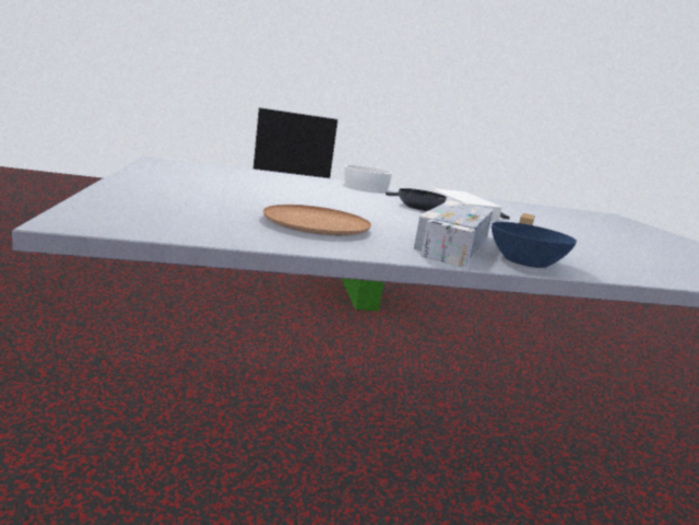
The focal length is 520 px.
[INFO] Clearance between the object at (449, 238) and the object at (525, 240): 7.7cm
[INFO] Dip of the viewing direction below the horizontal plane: 16 degrees
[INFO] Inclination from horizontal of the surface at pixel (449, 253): 90 degrees
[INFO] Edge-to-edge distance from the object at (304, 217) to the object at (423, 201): 26.9cm
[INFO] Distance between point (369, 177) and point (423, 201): 22.8cm
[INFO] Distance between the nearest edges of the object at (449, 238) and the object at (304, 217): 11.4cm
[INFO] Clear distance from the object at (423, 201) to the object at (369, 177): 11.0cm
